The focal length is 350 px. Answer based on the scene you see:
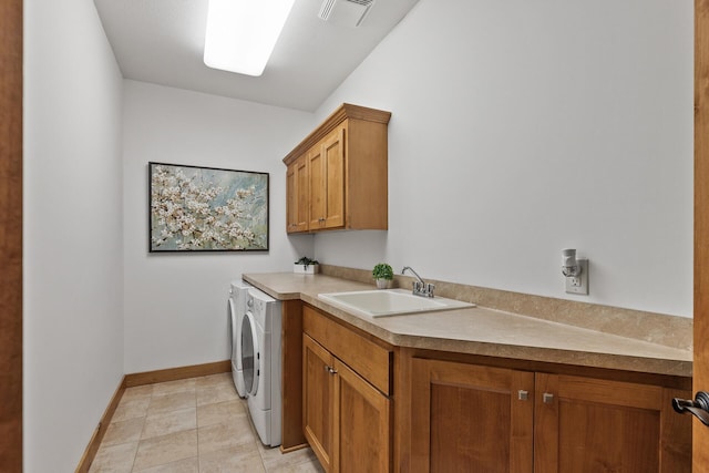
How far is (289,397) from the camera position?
210 cm

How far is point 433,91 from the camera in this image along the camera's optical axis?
79.2 inches

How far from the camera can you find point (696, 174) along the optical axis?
2.51 feet

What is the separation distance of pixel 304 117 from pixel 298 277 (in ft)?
5.79

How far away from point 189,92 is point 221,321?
7.11 feet

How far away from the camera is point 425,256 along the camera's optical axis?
2.07m

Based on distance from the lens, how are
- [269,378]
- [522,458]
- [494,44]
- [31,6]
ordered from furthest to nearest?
[269,378], [494,44], [31,6], [522,458]

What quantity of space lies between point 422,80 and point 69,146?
1.87 metres

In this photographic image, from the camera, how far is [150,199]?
3068 millimetres

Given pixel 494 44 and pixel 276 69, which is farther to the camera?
pixel 276 69

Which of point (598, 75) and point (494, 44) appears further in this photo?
point (494, 44)

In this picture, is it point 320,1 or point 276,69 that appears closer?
point 320,1

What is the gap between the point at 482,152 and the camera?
1.69 metres

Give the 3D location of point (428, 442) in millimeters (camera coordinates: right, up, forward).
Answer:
(242, -676, 1151)

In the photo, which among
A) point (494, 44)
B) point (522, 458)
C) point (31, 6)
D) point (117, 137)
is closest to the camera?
point (522, 458)

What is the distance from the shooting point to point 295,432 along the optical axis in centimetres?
210

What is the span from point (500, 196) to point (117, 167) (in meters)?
2.87

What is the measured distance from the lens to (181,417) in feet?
8.13

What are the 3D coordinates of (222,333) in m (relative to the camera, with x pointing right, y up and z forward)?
(-1.26, -0.93, 3.34)

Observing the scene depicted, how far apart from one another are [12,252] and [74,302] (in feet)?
2.57

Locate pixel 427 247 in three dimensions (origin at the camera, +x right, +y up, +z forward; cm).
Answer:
(43, -6, 205)

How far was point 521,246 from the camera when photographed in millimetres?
1494

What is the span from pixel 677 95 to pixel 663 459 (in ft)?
3.27
